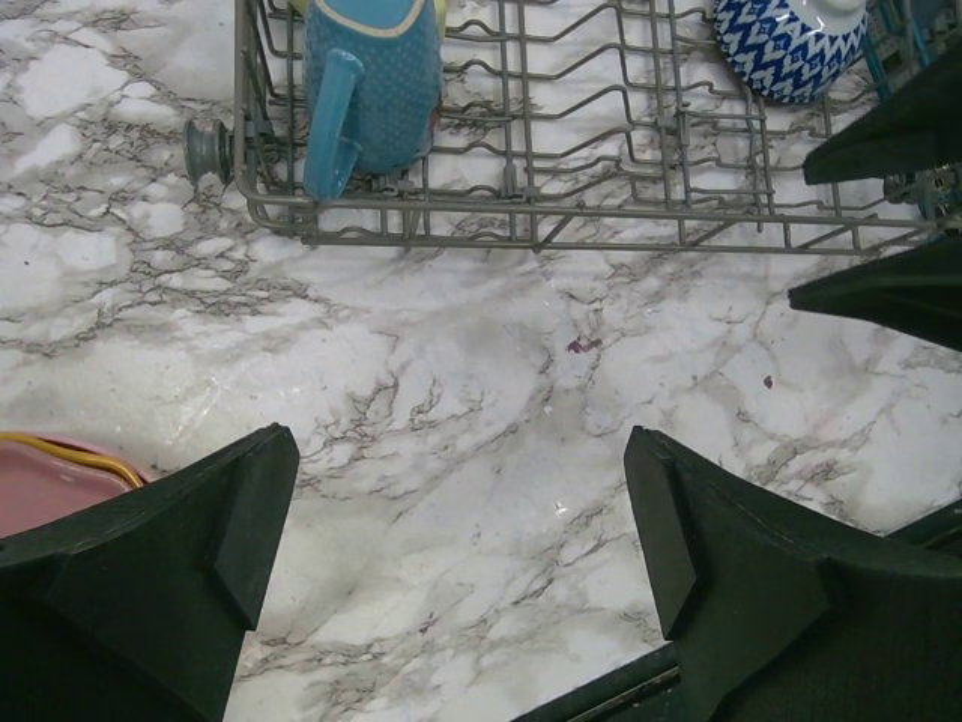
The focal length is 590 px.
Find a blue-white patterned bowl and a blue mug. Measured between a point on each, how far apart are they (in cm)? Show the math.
Blue-white patterned bowl: pixel (789, 48), depth: about 40.7 cm
Blue mug: pixel (372, 51), depth: about 27.5 cm
Offset in the image plane: about 27.6 cm
Depth offset = 40.7 - 27.5 = 13.2 cm
Distance = sqrt(offset in the image plane^2 + depth offset^2) = sqrt(27.6^2 + 13.2^2) = 30.6 cm
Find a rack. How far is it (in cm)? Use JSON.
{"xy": [598, 128], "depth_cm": 42.0}
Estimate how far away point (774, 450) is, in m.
0.427
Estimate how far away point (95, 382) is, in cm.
33.3
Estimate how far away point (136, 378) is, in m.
0.338
